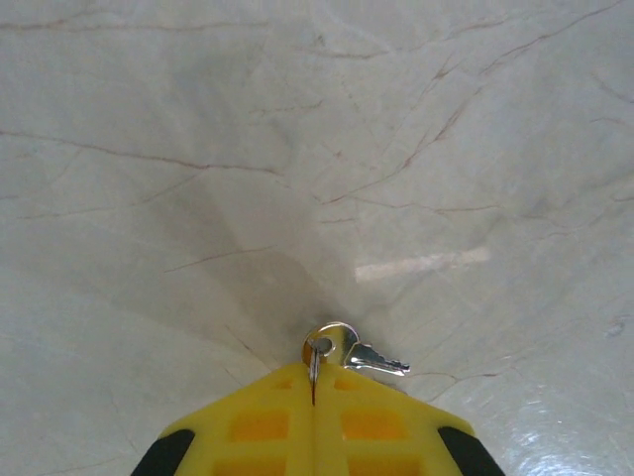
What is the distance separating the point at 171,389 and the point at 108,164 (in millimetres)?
55

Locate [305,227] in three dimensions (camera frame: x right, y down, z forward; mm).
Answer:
(-1, -3, 85)

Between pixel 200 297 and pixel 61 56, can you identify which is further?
pixel 200 297

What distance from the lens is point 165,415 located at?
97 mm

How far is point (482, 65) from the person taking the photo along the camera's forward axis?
0.257 feet

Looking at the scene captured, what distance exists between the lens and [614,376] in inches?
4.60

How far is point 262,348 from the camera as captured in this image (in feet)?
0.309

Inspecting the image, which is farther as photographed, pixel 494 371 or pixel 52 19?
pixel 494 371

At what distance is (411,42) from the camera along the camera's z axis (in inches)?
2.94

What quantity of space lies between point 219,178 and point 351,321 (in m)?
0.046

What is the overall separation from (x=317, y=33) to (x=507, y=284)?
0.075 metres

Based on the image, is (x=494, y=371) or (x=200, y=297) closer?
(x=200, y=297)

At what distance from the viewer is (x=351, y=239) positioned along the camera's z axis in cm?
8.8

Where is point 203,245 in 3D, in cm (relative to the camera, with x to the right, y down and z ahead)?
(-2.3, 0.1, 8.3)

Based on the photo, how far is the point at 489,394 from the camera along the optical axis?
4.39 inches

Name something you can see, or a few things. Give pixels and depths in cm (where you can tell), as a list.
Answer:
- key (313, 354): 9.2 cm
- marble table (198, 149): 7.6 cm
- small ring (336, 330)

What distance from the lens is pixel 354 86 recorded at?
7.6 cm
